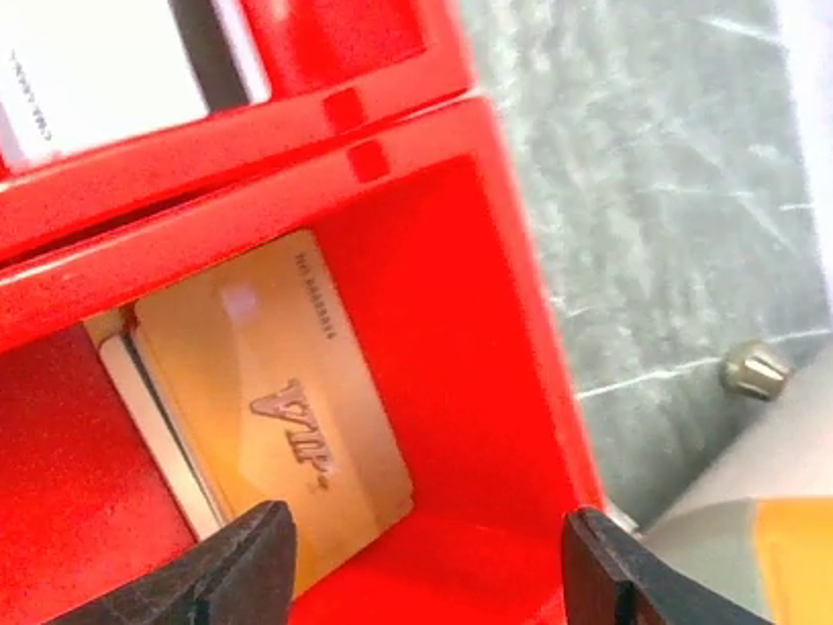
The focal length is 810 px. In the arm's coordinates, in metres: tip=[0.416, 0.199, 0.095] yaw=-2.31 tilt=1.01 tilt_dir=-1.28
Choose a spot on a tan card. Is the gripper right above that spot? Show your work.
Tan card: at (246, 346)
Going straight down, the gripper lands at: (245, 469)
Gap right in the image ≈ 0.001 m
Gap up in the image ≈ 0.033 m
Image right, in the arm's axes = (cos(yaw), sin(yaw)) = (cos(-2.31), sin(-2.31)) = (-0.674, -0.739)
Image up, in the arm's axes = (-sin(yaw), cos(yaw)) = (0.739, -0.674)
Move = gap right × image right + gap up × image up = 0.001 × (-0.674, -0.739) + 0.033 × (0.739, -0.674) = (0.024, -0.023) m
New position = tip + move = (0.416, 0.199) + (0.024, -0.023) = (0.440, 0.176) m
Length of the move = √(0.024² + (-0.023)²) = 0.033 m
Lined up (within 0.02 m)? 0.033 ≥ 0.02, so no
